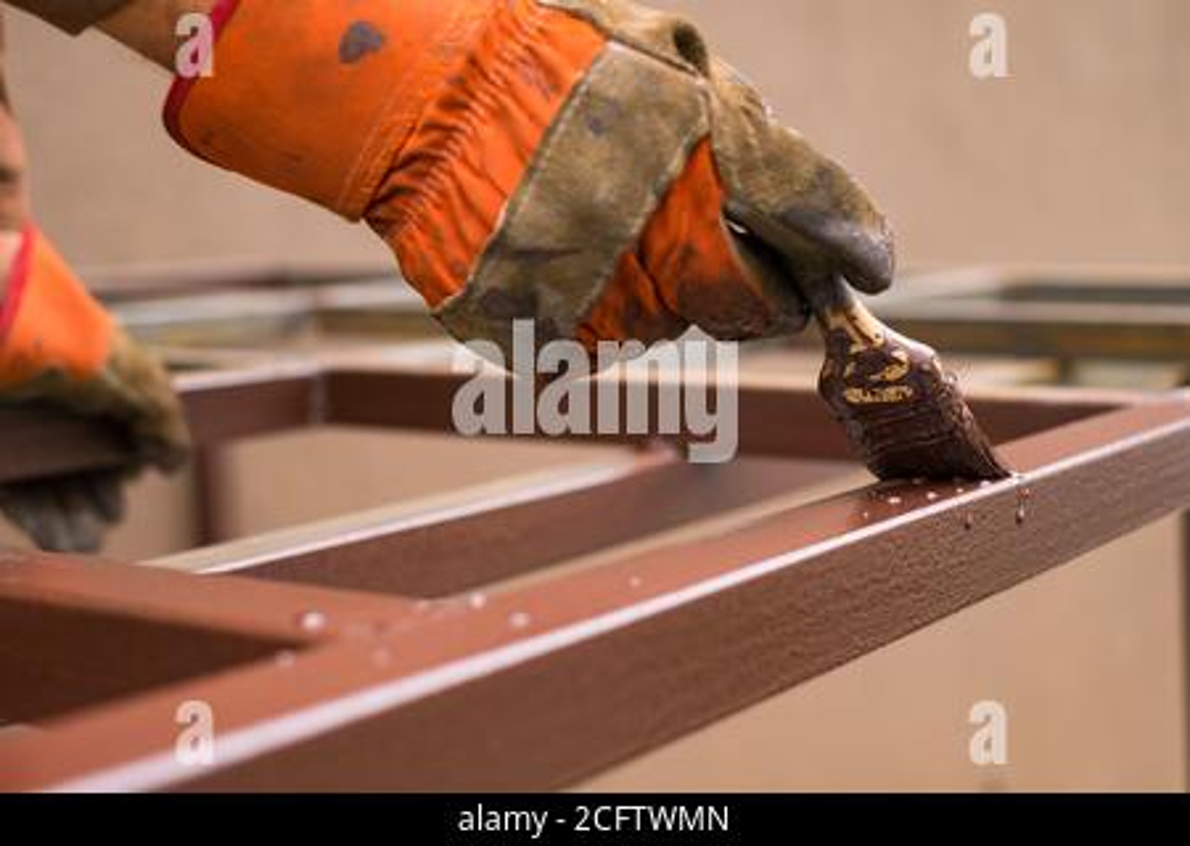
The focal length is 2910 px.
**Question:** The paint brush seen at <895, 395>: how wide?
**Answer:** ~0.05 m

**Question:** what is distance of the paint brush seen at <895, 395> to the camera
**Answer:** ~1.27 m

